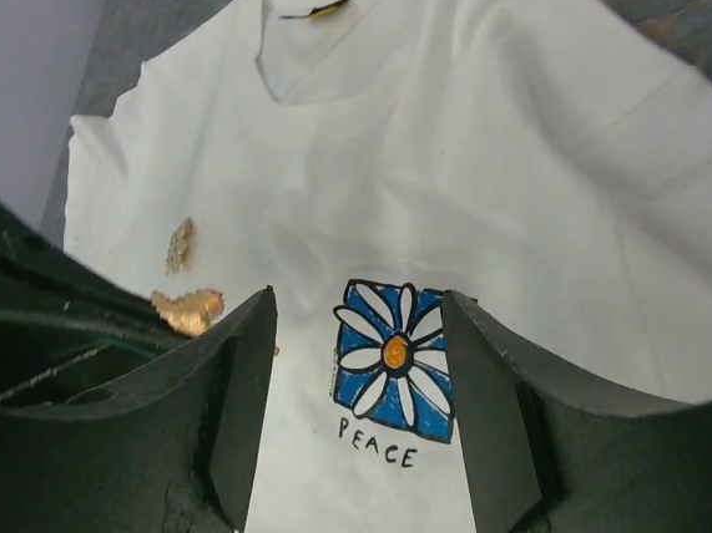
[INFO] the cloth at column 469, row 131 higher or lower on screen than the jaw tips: higher
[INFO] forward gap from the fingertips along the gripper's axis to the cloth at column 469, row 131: 10.4 centimetres
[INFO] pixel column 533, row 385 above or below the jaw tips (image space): below
